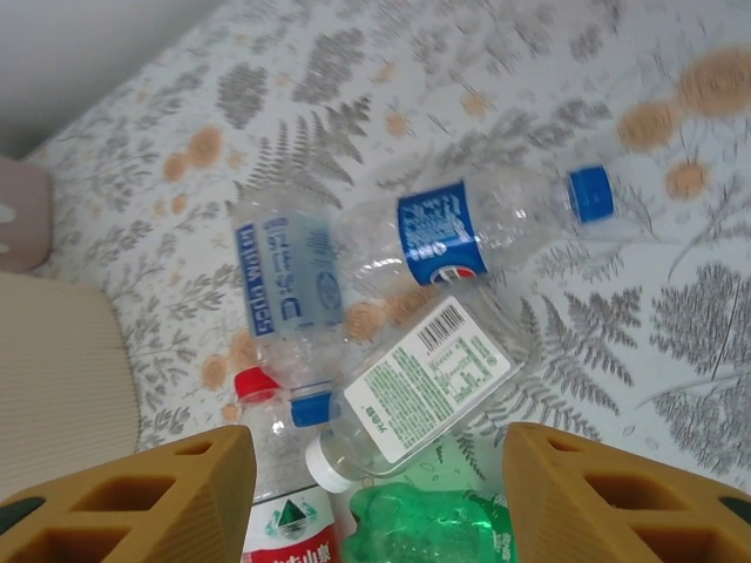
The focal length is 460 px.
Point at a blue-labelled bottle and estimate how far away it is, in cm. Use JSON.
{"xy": [469, 229], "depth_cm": 24.9}
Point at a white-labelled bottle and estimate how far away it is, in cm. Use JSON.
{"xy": [411, 393], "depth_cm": 27.0}
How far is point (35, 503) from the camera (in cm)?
6.3
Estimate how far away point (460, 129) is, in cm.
31.5
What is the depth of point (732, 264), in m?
0.24
